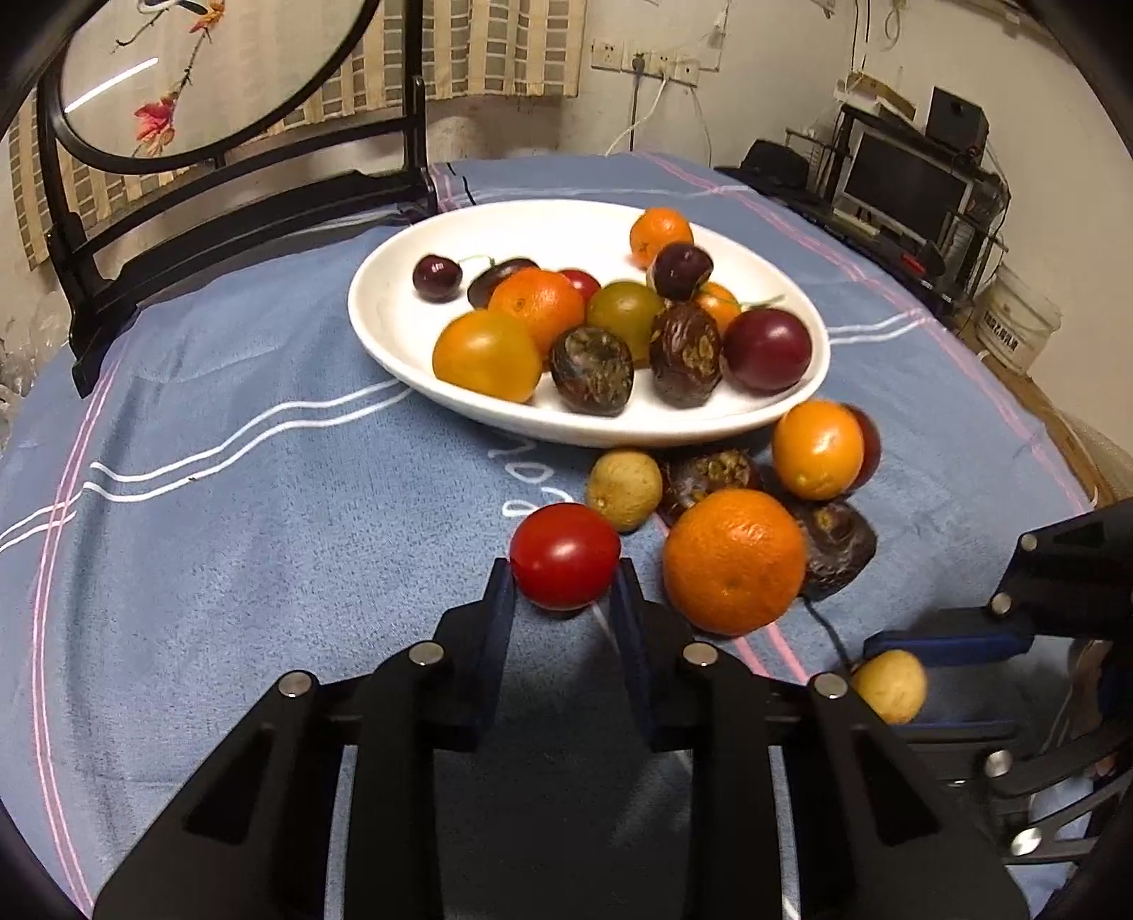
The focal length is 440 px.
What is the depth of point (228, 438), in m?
0.163
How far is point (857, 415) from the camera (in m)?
0.151
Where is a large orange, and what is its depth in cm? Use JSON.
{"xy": [733, 560], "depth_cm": 10.6}
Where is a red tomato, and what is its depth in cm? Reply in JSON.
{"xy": [565, 556], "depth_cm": 10.8}
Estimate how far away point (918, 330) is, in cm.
27.4
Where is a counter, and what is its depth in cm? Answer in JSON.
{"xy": [213, 538], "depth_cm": 13.0}
